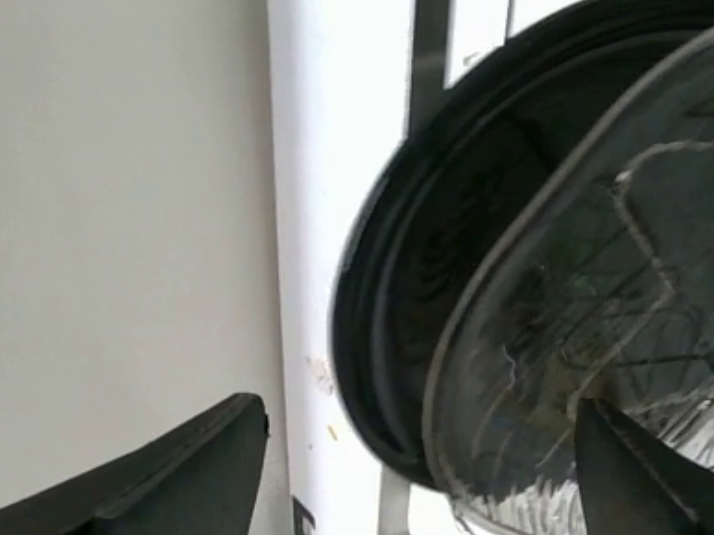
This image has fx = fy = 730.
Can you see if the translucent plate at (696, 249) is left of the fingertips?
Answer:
No.
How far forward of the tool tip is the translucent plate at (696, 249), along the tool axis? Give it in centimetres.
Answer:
5.2cm.
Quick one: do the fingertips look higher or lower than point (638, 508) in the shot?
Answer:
Higher.
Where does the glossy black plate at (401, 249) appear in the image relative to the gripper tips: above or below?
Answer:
Above.
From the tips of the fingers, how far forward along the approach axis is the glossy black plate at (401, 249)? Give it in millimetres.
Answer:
30mm.
